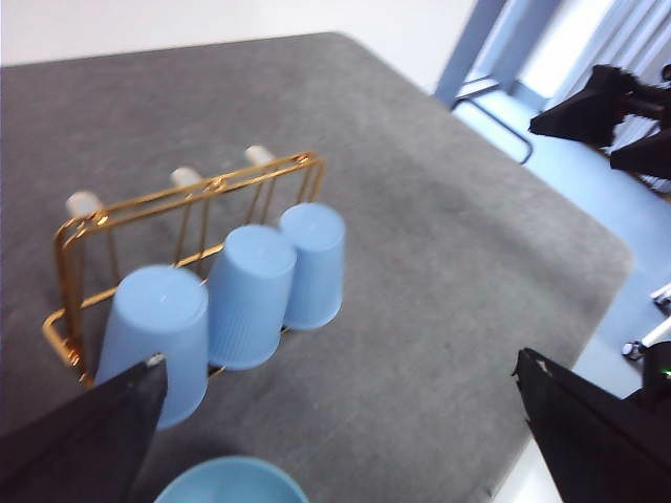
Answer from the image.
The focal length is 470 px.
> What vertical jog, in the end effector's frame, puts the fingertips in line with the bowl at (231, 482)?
8.6 inches down.
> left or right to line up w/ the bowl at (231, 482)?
Left.
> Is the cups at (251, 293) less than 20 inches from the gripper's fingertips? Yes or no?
Yes.
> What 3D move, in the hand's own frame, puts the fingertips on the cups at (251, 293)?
2.8 inches left / 3.4 inches down / 8.8 inches forward.
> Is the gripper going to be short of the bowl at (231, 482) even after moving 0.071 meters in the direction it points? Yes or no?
Yes.
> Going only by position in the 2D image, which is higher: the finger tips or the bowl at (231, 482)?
The finger tips.
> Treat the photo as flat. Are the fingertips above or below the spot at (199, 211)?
Below.
